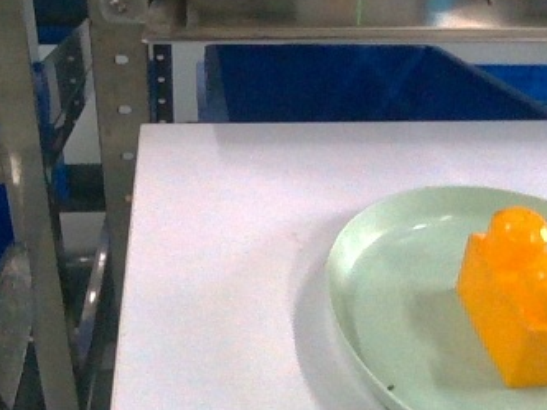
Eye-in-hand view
Input: Need depth of the surface at (444, 165) from the camera. Answer in mm. Roughly is fine. Leave out the unit.
Output: 460
Input: Estimate the distance that separates the surface at (173, 239) and the surface at (444, 165). Answer in mm. Roughly is fine. Leave out the unit.
Output: 198
Input: Looking from the camera, how much further away is the surface at (140, 112) than the surface at (173, 239)? Answer in mm. Roughly is fine. Leave out the unit.
Output: 218
